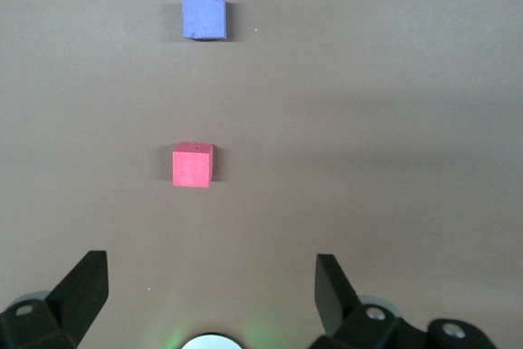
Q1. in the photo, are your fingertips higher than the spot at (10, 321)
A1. Yep.

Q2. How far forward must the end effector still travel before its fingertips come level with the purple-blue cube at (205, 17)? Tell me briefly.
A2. It's 38 centimeters.

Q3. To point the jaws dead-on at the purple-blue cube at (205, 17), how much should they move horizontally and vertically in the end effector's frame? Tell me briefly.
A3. Jog 3 centimeters to the left and 21 centimeters up.

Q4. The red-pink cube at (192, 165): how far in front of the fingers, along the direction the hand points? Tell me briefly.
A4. 41 centimeters.

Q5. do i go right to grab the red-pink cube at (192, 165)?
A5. Nope.

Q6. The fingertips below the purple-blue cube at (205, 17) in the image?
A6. Yep.

